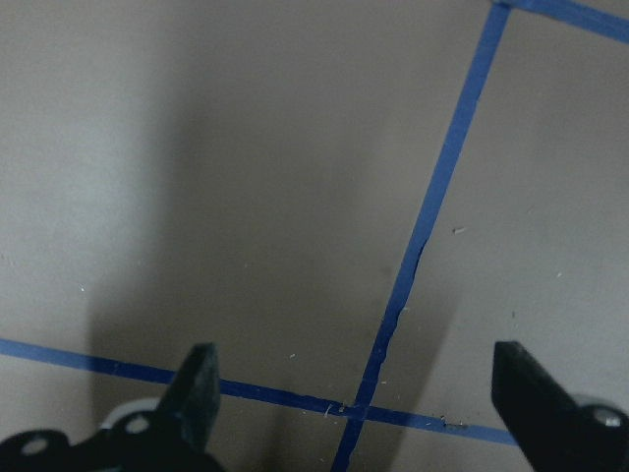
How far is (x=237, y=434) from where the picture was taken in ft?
0.933

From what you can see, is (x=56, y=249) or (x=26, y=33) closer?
(x=26, y=33)

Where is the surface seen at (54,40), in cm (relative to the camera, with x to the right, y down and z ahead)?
(-12.9, -9.4, 22.1)

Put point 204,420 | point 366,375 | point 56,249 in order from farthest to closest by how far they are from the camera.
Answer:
point 366,375 → point 56,249 → point 204,420

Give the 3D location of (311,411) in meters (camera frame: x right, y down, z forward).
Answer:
(-0.007, 0.109, 0.283)

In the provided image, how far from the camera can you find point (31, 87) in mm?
225

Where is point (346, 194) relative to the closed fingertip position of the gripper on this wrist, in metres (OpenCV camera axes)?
(0.002, -0.060, 0.089)

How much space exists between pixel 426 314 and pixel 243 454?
14.5 cm

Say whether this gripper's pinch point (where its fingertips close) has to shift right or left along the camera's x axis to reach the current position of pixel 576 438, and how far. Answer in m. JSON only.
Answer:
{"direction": "right", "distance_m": 0.040}

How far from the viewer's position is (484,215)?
0.256 metres

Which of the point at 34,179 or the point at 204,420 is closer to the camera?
the point at 204,420

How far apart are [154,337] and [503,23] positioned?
0.252 m

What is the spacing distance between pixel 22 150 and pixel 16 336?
4.17 inches

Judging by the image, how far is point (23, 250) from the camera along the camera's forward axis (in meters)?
0.246

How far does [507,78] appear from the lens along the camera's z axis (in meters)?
0.237

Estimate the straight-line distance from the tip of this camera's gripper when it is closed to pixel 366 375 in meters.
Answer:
0.129

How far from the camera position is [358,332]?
271mm

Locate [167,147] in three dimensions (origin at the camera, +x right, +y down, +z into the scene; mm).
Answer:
(-80, -45, 237)

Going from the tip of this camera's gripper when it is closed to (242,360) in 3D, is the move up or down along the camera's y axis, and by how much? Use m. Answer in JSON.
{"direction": "down", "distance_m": 0.036}

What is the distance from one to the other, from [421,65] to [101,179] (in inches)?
6.88

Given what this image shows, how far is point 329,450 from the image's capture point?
0.957ft

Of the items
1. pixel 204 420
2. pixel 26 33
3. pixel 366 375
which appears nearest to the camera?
pixel 204 420

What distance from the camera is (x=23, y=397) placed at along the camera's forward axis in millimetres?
270

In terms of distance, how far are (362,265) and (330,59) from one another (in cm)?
11.0

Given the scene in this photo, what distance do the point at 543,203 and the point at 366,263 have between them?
104mm

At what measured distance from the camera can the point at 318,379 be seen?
0.277 metres
